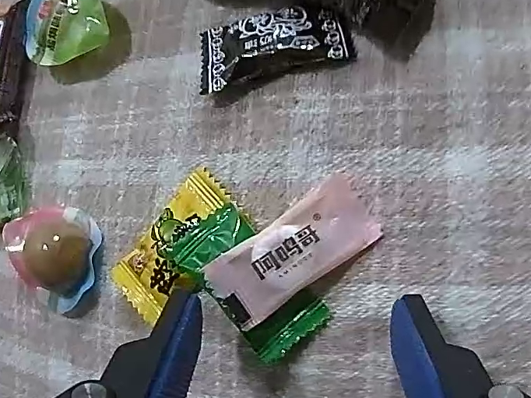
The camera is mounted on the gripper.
Input: Sliding the pink packet near (325, 228) straight sideways in the image until it meets the green wrapper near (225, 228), which direction would it travel: left or right?
Output: Left.
Input: Suppose the green wrapper gets towed away from the pink packet near (325, 228). Which side of the green wrapper is at the front, left or right?
Output: Left.
